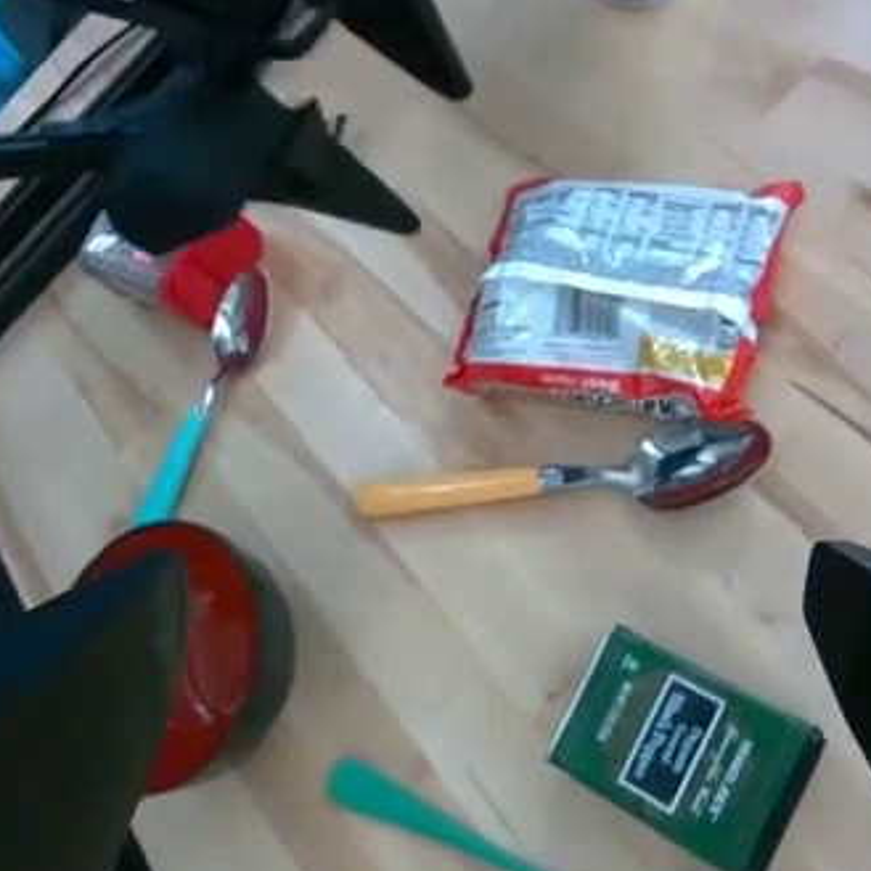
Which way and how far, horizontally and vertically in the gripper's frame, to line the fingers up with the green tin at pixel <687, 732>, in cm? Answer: Right 7.7 centimeters and down 14.4 centimeters
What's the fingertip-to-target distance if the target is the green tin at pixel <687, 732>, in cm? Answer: 22.3 centimeters
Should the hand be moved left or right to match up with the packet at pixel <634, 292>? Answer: Right
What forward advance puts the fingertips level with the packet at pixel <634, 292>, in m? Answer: 0.260 meters
